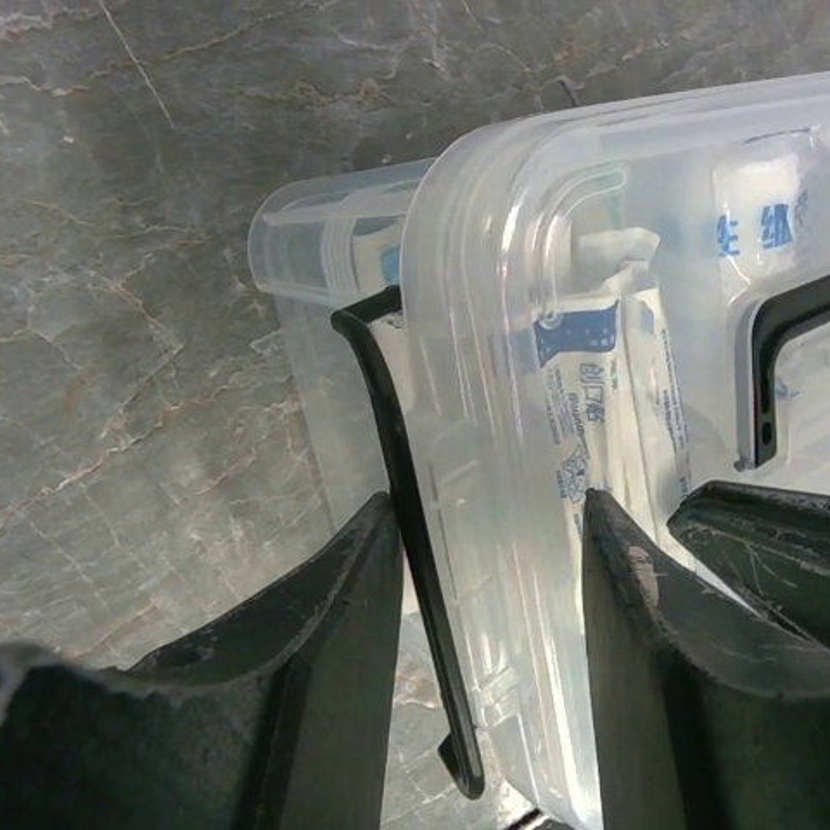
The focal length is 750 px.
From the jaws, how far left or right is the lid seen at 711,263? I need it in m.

Should be 0.048 metres to the right.

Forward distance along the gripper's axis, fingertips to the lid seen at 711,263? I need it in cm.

Close to 4.9 centimetres.

